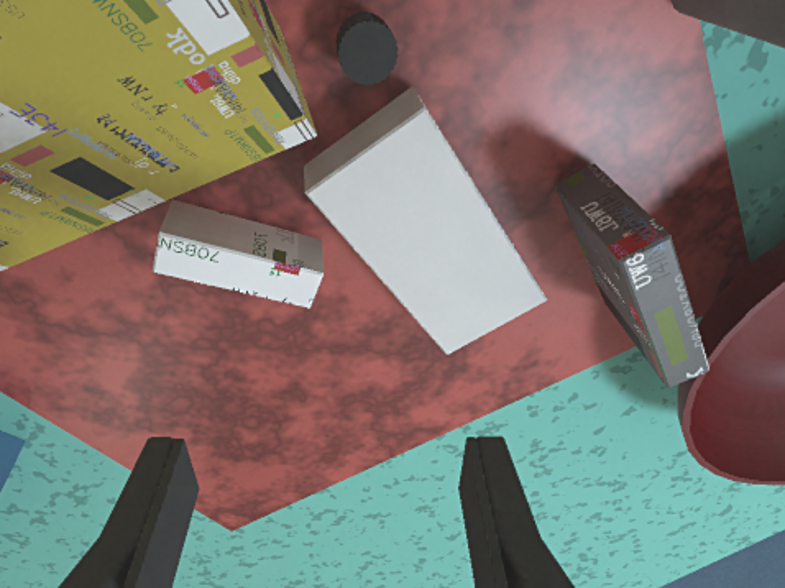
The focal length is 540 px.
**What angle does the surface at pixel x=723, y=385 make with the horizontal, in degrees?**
~32 degrees

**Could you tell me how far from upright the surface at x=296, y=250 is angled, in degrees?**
~0 degrees

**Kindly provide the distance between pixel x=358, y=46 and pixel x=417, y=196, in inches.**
~1.9 in

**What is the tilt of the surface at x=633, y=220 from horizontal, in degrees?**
~90 degrees

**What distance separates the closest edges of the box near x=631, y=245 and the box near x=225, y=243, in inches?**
~3.4 in

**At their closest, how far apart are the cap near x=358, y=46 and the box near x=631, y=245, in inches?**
~3.0 in

